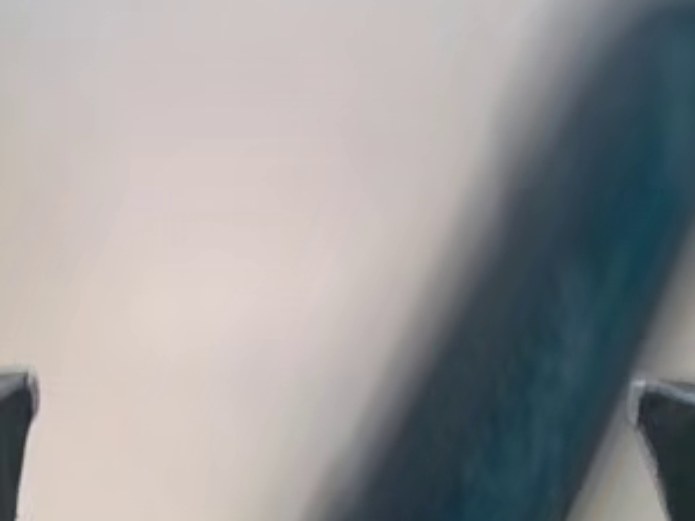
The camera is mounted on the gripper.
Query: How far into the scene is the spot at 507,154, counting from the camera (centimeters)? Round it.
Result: 16
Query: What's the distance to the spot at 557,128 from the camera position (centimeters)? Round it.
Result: 16
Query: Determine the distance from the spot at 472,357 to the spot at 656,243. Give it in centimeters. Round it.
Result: 3
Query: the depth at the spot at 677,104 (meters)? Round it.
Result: 0.15
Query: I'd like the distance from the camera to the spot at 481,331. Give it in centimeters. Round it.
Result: 15
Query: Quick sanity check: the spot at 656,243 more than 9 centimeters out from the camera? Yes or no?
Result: yes
